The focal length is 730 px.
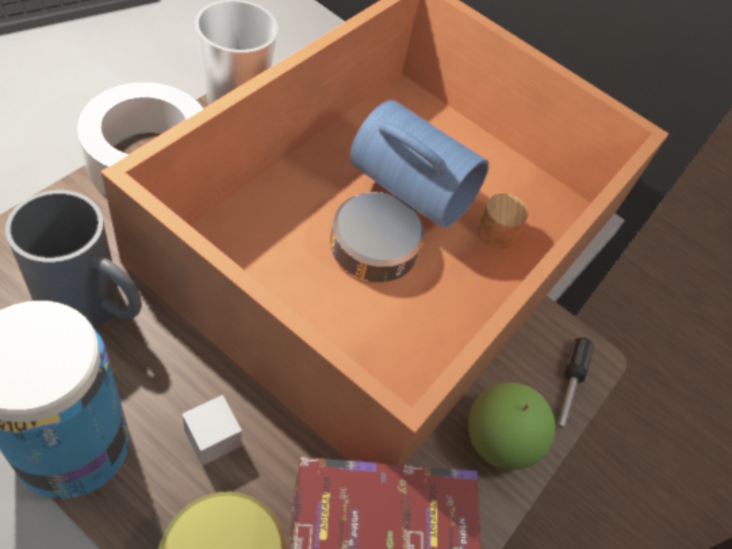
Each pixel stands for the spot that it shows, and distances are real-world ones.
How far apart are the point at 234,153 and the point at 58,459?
305mm

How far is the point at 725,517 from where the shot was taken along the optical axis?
1.46 m

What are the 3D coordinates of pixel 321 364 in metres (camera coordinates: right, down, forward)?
(-0.030, 0.061, 0.505)

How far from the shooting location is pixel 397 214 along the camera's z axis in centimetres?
68.0

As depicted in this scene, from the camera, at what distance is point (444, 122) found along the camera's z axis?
809mm

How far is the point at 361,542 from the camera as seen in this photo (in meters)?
0.48

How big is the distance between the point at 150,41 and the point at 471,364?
541mm

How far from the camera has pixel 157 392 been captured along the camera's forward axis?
0.59m

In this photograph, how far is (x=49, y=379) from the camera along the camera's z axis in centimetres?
42.8

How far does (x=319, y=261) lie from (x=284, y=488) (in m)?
0.21

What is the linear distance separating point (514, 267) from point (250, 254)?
252 millimetres

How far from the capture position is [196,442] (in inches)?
21.26

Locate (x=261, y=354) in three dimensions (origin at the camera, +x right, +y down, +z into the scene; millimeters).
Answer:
(-79, 61, 566)

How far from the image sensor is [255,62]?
0.68m
